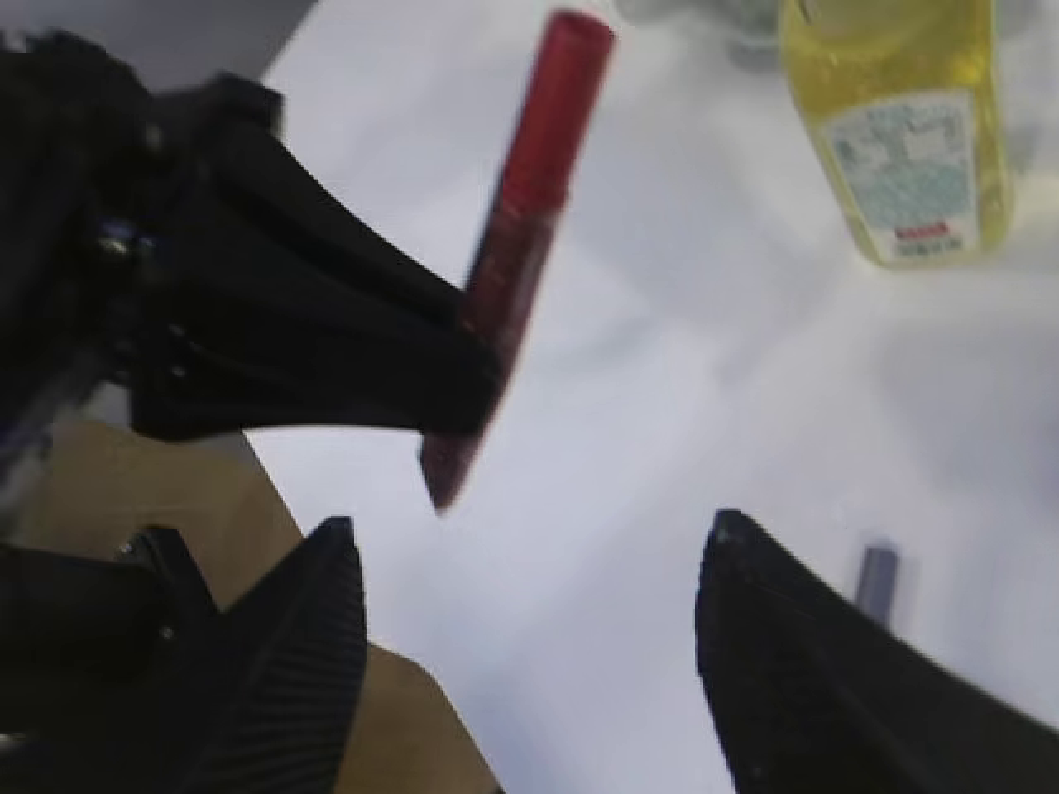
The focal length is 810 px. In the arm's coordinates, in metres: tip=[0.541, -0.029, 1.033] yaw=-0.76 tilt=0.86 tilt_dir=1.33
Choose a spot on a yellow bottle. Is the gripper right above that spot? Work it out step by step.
Yellow bottle: pixel (891, 78)
Where the gripper would land: (825, 582)
Offset right in the picture ≈ 0.056 m
Offset up in the picture ≈ 0.141 m
Picture right, in the arm's axes = (cos(yaw), sin(yaw)) = (cos(-0.76), sin(-0.76)) = (0.725, -0.689)
Picture up, in the arm's axes = (-sin(yaw), cos(yaw)) = (0.689, 0.725)
Move = offset right × picture right + offset up × picture up = 0.056 × (0.725, -0.689) + 0.141 × (0.689, 0.725) = (0.138, 0.064) m
Target = tip + move = (0.541, -0.029) + (0.138, 0.064) = (0.679, 0.035) m
Length of the move = √(0.138² + 0.064²) = 0.152 m
Lined up (within 0.02 m)? 0.152 ≥ 0.02, so no
